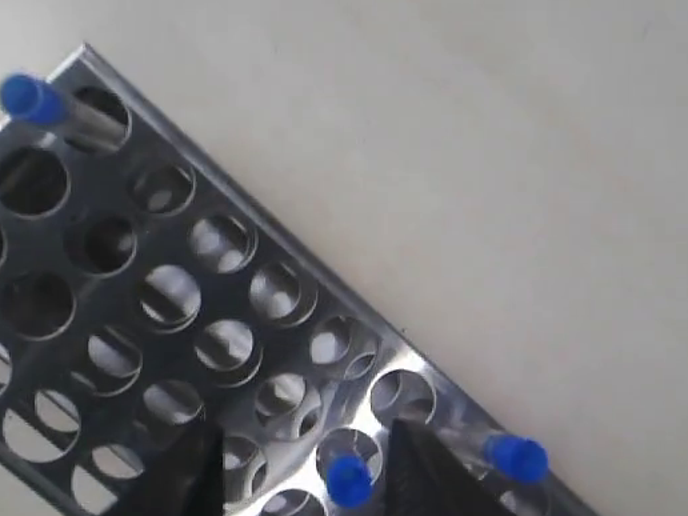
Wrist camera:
Prompt: What planar move lines the claw up with the blue cap at <347, 476>, no forward motion?
A) right: 1.1 cm / down: 3.9 cm
B) right: 1.1 cm / up: 3.9 cm
Response: A

Prompt: Give me the depth of the blue cap at <347, 476>.
A) 12.3 cm
B) 18.1 cm
Response: B

